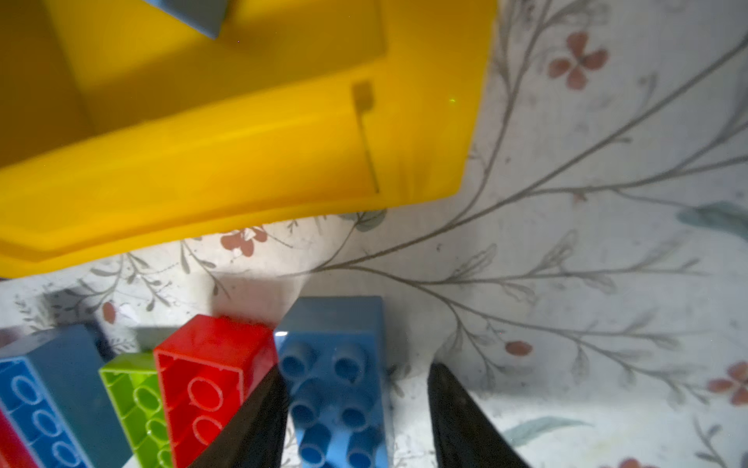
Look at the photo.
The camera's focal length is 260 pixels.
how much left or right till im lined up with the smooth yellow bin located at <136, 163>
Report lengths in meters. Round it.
Left 0.04 m.
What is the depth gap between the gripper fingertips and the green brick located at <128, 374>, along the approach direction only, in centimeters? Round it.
1 cm.
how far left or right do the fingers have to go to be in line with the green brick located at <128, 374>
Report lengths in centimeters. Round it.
Left 10 cm.
